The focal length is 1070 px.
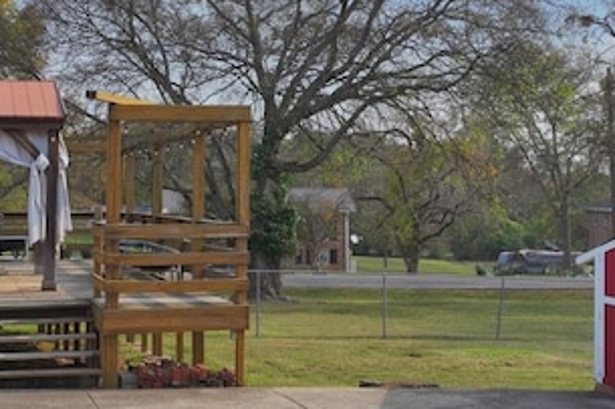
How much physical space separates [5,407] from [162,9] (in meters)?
21.3

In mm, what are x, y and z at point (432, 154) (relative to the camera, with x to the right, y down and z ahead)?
(3239, -1312, 27845)

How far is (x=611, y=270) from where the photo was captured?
10582 mm

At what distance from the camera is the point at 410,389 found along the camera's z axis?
10301 millimetres

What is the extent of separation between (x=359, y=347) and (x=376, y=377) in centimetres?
389

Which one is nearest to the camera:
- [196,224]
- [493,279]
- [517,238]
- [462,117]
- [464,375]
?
[196,224]

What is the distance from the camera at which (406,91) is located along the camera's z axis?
1078 inches

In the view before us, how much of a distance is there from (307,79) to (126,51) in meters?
4.97

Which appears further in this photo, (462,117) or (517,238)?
(517,238)

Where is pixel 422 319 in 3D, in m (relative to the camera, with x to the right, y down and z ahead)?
(2.53, 2.53, 23.79)

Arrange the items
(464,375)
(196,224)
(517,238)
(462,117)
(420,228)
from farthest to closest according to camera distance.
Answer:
(517,238) > (420,228) > (462,117) > (464,375) > (196,224)

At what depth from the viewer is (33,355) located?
398 inches

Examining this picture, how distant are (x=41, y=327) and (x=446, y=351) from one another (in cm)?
642

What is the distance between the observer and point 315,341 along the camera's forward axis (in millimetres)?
18030

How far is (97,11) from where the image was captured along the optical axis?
29.0 m

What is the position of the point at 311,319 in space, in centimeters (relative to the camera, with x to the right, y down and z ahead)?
(8, 244, 2291)

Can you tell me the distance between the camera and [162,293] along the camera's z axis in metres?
10.5

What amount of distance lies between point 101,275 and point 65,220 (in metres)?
1.63

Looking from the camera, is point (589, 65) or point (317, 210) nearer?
point (589, 65)

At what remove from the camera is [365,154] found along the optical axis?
28849 mm

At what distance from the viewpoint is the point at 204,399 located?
945cm

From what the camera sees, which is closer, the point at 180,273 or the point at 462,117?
the point at 180,273

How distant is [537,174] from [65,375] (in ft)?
136
